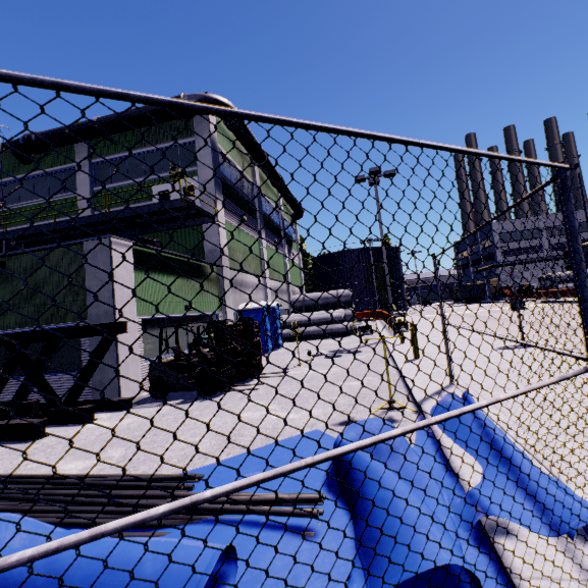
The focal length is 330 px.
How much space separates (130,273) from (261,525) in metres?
9.44

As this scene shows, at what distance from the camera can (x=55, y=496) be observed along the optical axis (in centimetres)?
421

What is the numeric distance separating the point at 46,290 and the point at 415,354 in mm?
12392

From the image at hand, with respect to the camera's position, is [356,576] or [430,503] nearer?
[356,576]

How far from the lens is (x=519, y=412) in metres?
5.47

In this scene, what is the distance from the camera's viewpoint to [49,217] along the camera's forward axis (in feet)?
67.6

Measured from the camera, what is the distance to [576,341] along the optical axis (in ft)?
40.9

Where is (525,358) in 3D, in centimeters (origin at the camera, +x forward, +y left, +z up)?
(946, -677, -186)

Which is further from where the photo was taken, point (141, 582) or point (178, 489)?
point (178, 489)

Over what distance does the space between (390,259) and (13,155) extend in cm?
5318

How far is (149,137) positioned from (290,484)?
20.9 metres

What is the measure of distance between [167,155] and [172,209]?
5.97 meters

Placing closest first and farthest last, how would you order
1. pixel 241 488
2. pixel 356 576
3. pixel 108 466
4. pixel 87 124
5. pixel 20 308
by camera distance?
1. pixel 241 488
2. pixel 356 576
3. pixel 108 466
4. pixel 20 308
5. pixel 87 124

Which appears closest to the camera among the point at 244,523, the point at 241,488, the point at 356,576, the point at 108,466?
the point at 241,488

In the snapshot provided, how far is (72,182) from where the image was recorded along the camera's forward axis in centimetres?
2046

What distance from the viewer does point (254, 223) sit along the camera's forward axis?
982 inches

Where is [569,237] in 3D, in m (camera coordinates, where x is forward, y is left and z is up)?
(2.72, -2.34, 0.48)

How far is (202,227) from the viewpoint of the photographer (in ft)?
60.2

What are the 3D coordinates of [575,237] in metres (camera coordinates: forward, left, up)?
(2.64, -2.33, 0.47)

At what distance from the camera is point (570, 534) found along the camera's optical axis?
2.70 m

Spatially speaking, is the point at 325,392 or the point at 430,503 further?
the point at 325,392

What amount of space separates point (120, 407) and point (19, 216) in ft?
62.7

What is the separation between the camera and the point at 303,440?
553 cm
